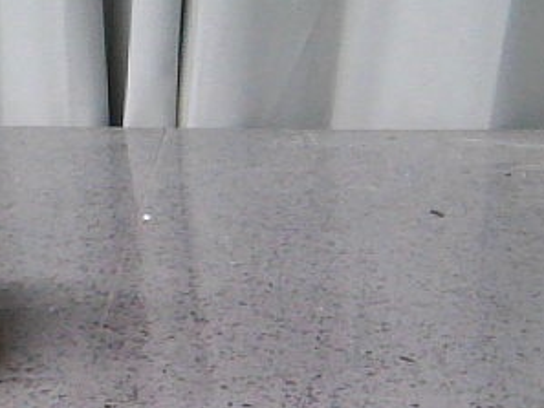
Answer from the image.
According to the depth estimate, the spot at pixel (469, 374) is 0.344 m from the camera.
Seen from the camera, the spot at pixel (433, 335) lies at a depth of 0.372 m.
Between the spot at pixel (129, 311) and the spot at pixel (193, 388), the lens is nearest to the spot at pixel (193, 388).
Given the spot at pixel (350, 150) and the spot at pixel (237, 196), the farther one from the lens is the spot at pixel (350, 150).
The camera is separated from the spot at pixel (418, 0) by 0.674 m.
